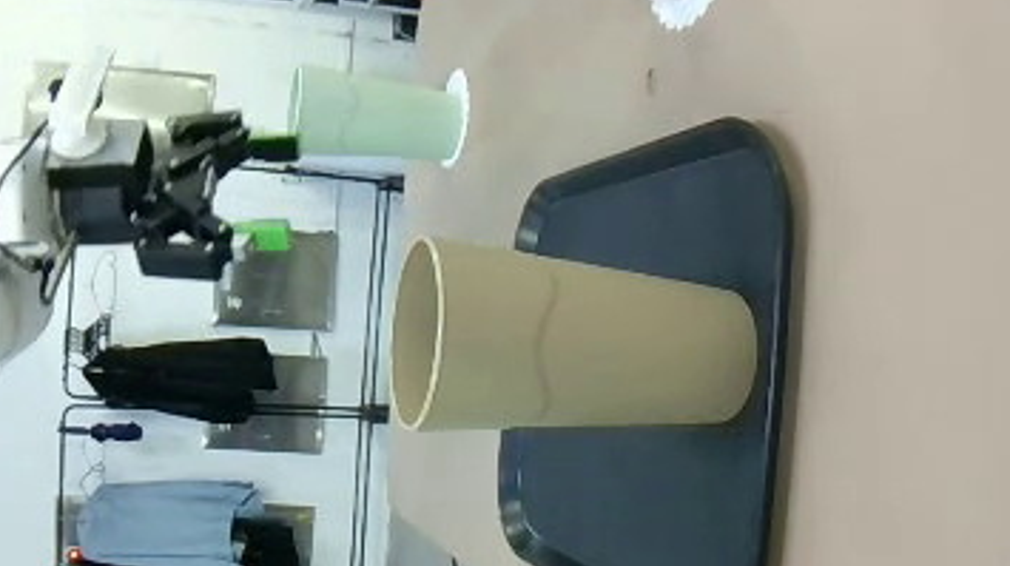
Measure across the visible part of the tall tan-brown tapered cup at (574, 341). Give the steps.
Actual span ≈ 7.2 cm
Edge pixels: (574, 263), (574, 425)
Span in the image = 425 - 263 = 162 px
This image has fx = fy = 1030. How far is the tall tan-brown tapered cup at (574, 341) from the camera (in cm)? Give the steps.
Depth = focal length * actual span / span in the image = 1030 * 7.2 / 162 = 45.8 cm
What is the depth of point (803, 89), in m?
0.44
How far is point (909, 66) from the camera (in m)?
0.37
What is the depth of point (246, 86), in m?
4.11
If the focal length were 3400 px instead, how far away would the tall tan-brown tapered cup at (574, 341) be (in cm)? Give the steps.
Depth = focal length * actual span / span in the image = 3400 * 7.2 / 162 = 151.1 cm
